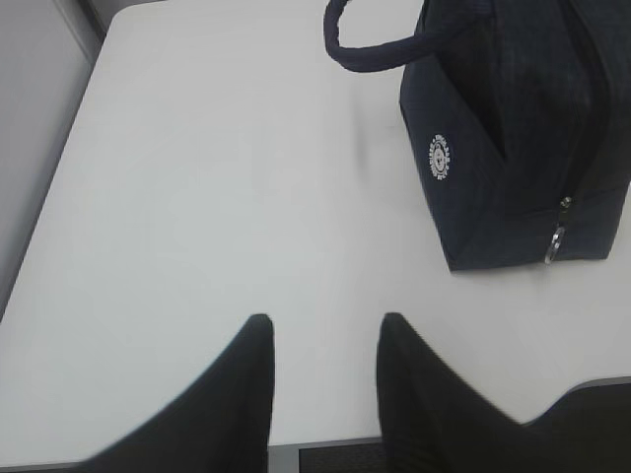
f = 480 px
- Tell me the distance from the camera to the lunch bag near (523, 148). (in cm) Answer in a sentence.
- The z-distance from the camera to the lunch bag near (523, 148) is 28.4 centimeters.
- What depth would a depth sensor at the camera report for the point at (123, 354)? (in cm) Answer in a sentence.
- In camera coordinates, the point at (123, 354) has a depth of 39.3 centimeters.
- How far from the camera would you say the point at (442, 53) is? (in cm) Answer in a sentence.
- The point at (442, 53) lies at roughly 34.8 centimeters from the camera.
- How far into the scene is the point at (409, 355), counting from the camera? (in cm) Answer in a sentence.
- The estimated depth of the point at (409, 355) from the camera is 9.6 centimeters.
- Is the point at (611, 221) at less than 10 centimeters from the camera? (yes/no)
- no
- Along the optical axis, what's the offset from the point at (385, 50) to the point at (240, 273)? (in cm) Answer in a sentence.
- Behind the point at (385, 50), at a greater camera distance, sits the point at (240, 273), by 10.7 centimeters.
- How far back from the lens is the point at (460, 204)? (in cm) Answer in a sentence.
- From where the picture was taken, the point at (460, 204) is about 35.6 centimeters away.
